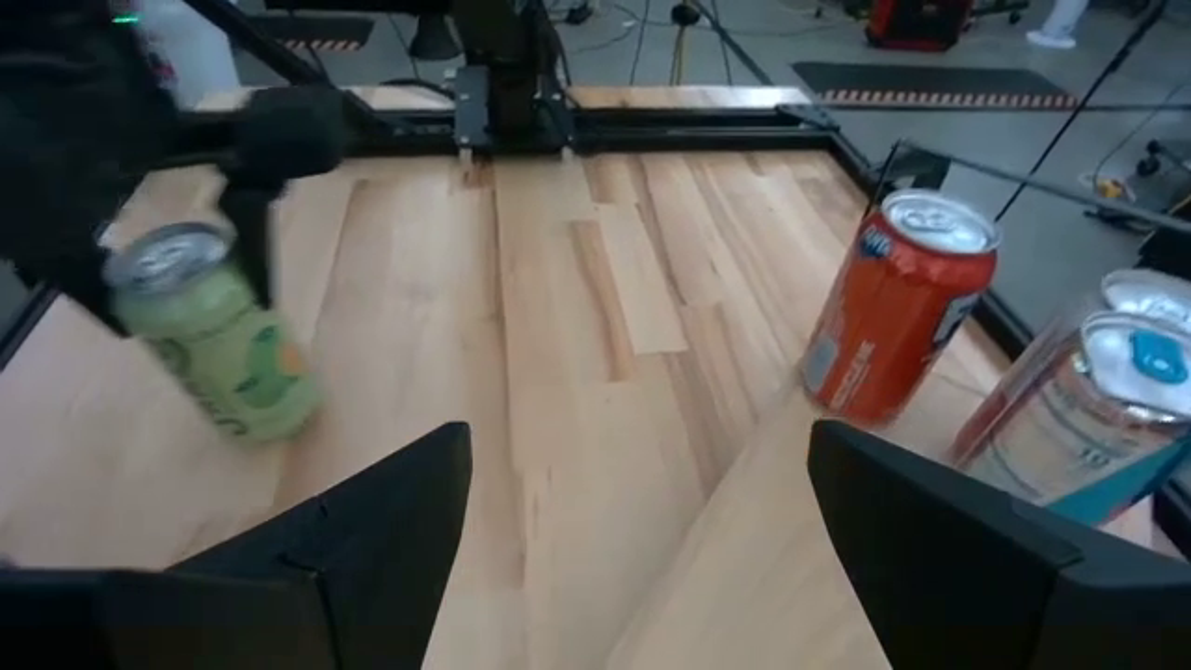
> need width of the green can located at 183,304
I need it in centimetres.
Around 5cm.
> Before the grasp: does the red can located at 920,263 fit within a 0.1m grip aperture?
Yes.
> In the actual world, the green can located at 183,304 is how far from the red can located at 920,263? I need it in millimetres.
Around 345mm.
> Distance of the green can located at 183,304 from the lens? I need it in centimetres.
Around 28cm.
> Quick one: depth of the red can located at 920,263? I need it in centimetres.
Around 28cm.
